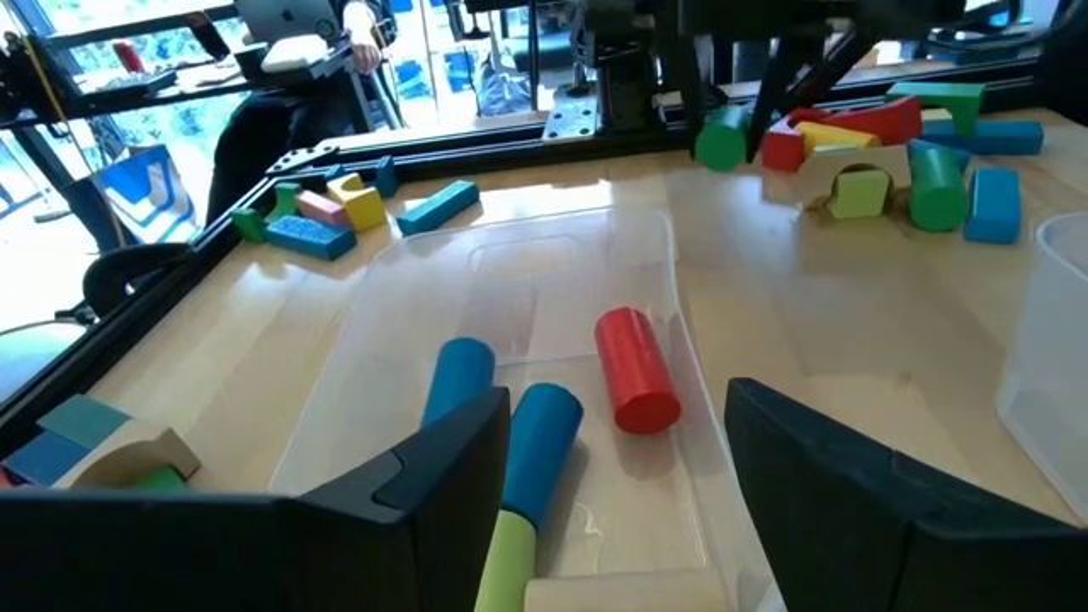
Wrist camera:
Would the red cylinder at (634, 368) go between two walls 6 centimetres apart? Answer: yes
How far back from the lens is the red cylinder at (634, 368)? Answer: 24.6 centimetres
